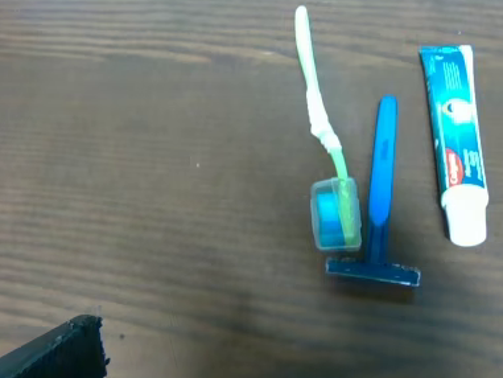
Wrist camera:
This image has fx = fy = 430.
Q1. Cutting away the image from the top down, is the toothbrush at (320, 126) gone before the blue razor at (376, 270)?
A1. Yes.

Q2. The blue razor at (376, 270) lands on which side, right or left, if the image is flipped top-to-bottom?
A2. Right.

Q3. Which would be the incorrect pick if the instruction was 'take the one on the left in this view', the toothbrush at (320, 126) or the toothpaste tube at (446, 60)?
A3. The toothpaste tube.

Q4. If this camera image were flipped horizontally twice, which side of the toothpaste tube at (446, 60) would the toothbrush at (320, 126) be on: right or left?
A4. Left.

